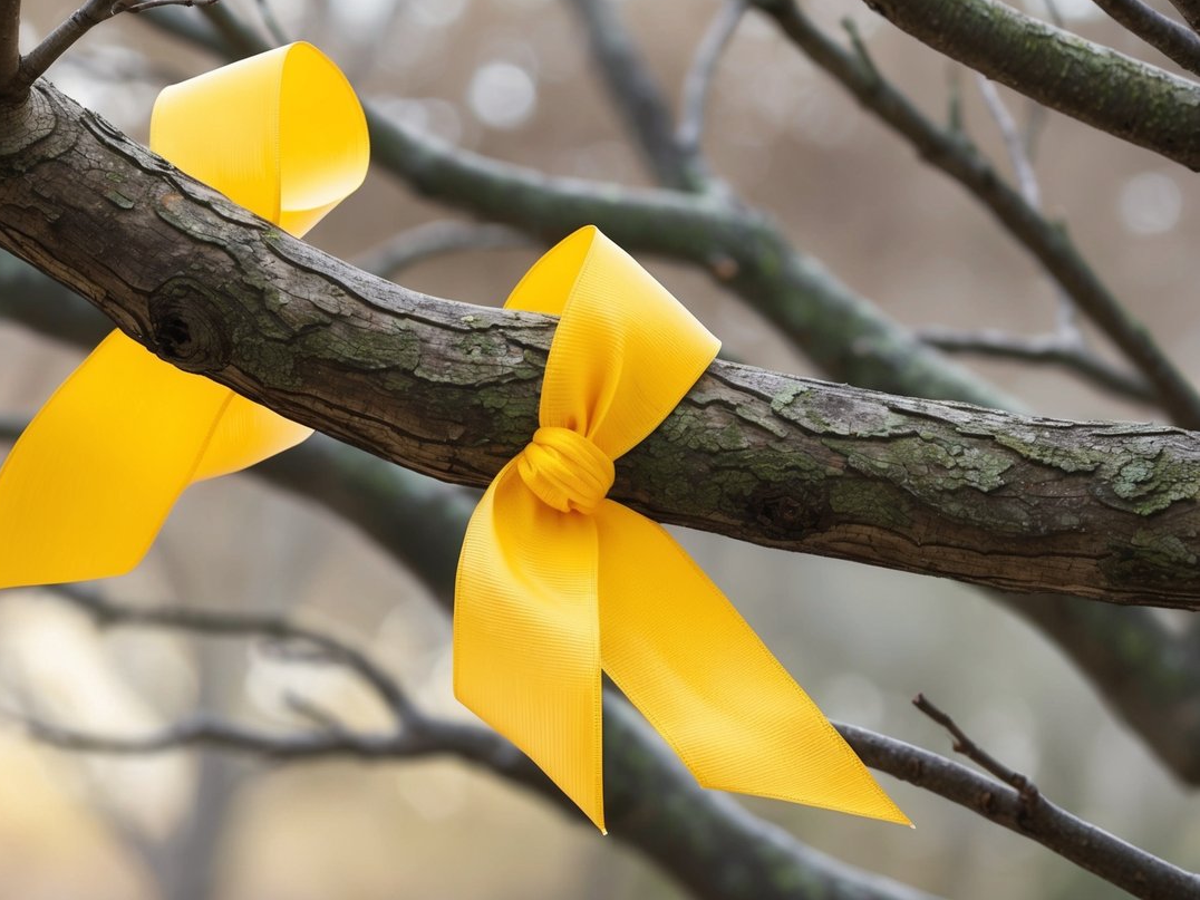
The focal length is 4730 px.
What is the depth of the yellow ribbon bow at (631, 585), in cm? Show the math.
Opposite edges: (592, 225), (824, 810)
Actual size ≈ 17.4 cm
Size in pixels = √((824 - 592)² + (810 - 225)²) = 629 px
Distance from the camera = focal length × actual size / size in pixels = 4730 × 17.4 / 629 = 130.8 cm
